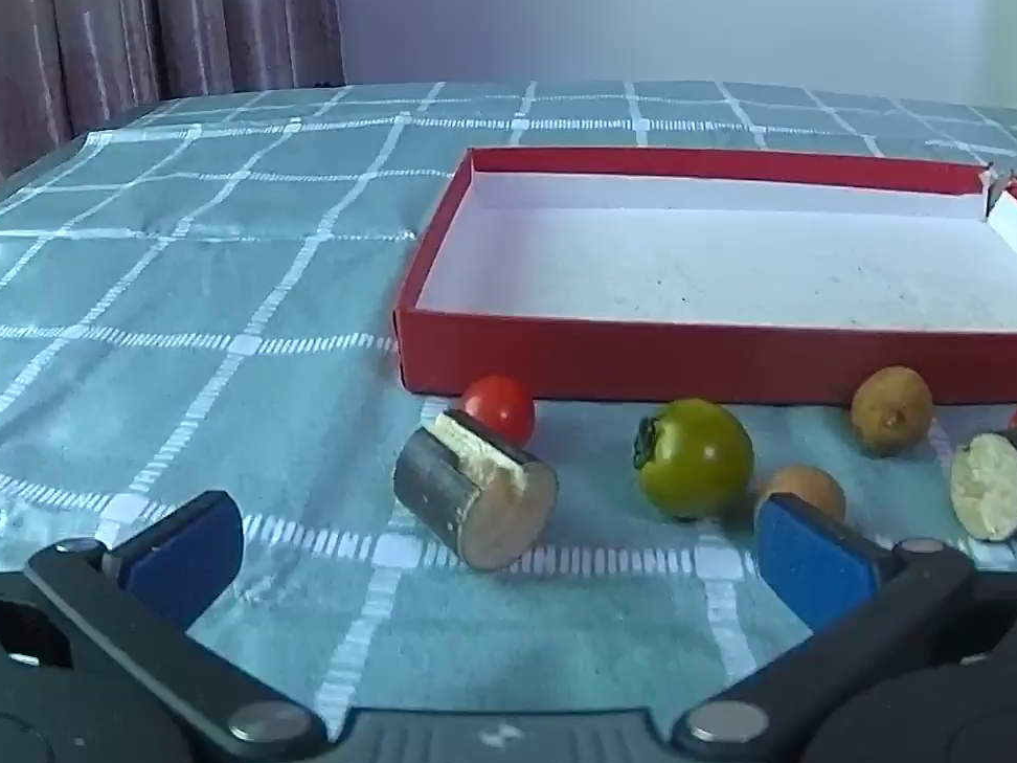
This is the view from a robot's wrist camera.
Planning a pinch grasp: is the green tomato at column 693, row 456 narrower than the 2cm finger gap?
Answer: Nope
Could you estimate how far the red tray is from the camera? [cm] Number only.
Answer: 35.7
